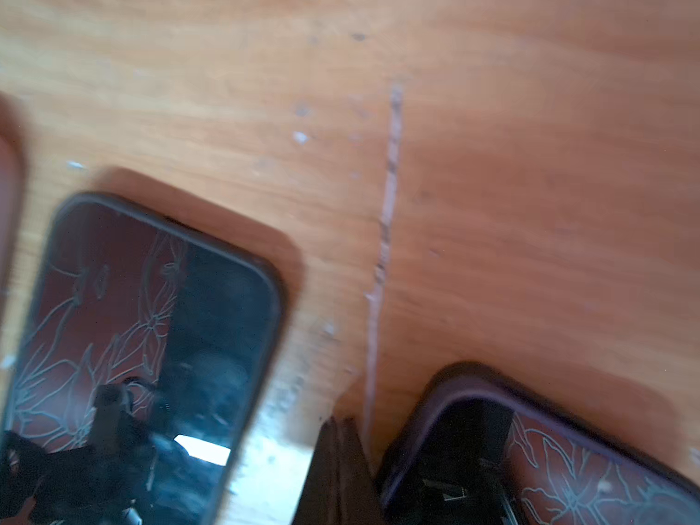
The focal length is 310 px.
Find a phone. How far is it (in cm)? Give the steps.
Pixel: (151, 330)
Edge pixels: (16, 362), (246, 421)
Size in the image = √((246 - 16)² + (421 - 362)²) = 237 px
Physical size ≈ 7.5 cm
Distance from the camera = focal length · physical size / size in the image = 310 · 7.5 / 237 = 9.8 cm
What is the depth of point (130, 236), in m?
0.087
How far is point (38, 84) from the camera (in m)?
0.095
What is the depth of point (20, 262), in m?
0.102
